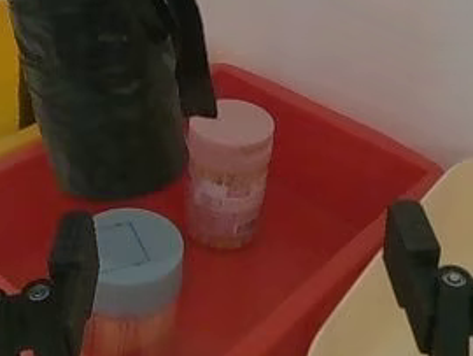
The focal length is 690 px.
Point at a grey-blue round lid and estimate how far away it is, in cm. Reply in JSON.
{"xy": [137, 241], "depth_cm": 30.5}
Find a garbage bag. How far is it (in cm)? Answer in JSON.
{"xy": [107, 21], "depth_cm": 19.6}
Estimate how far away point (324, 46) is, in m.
0.470
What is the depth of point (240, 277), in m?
0.400
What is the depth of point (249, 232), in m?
0.415
